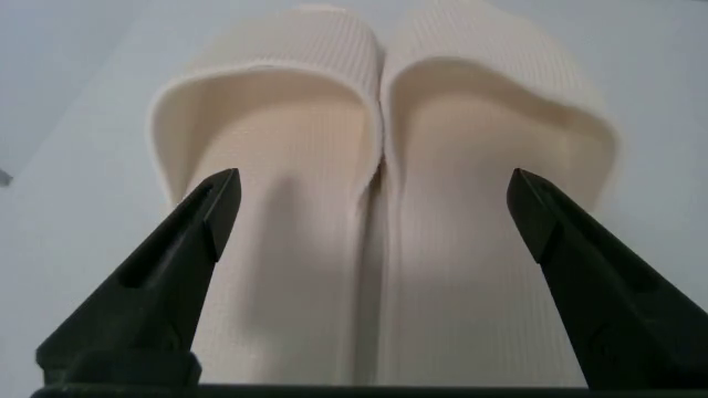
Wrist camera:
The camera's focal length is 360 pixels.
the spot at (564, 32) camera depth (cm): 26.9
depth at the spot at (374, 374) (cm): 15.3
distance the spot at (564, 32) to the spot at (374, 374) (cm): 27.6
